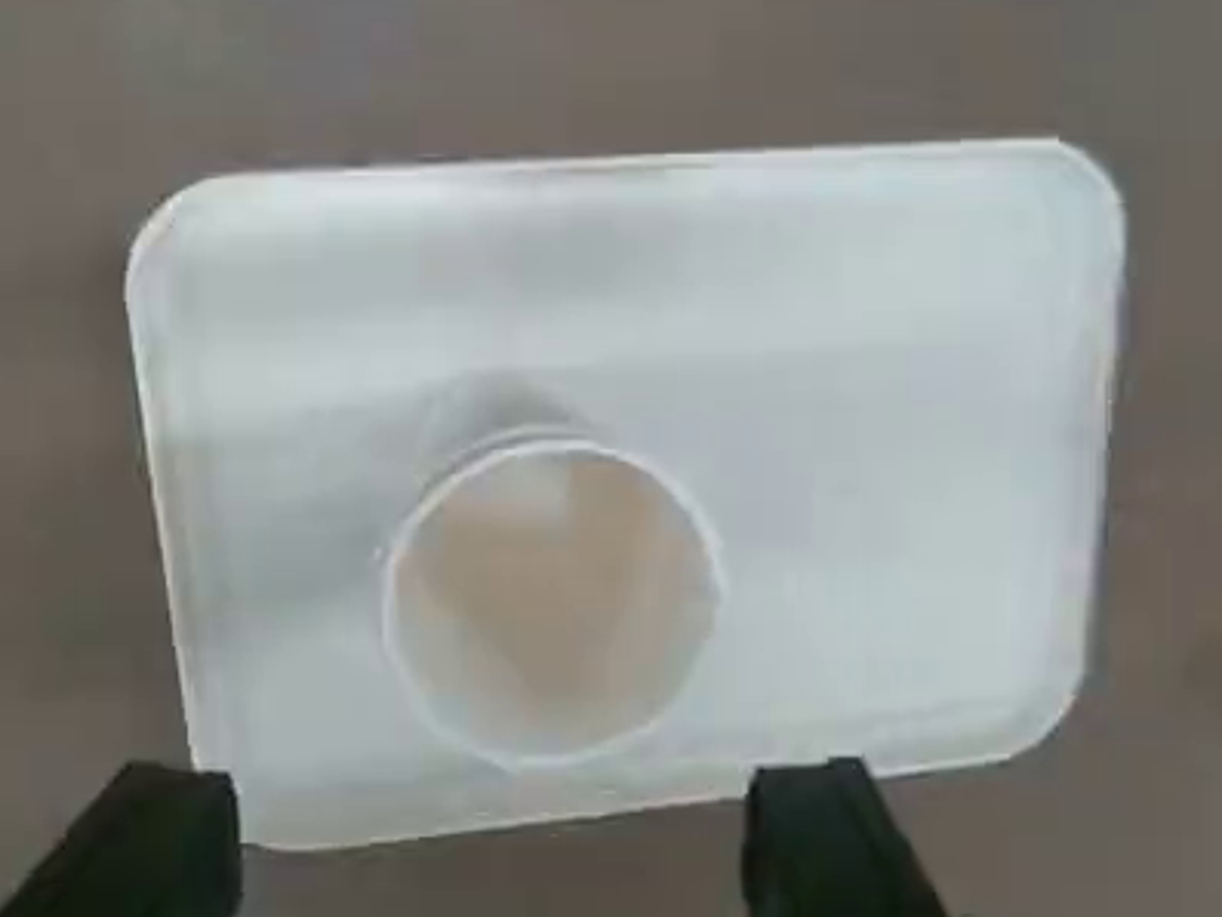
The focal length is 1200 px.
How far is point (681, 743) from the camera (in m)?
0.41
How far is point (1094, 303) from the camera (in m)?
0.39
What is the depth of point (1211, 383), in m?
0.41
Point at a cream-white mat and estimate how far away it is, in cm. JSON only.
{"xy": [875, 367], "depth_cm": 38.4}
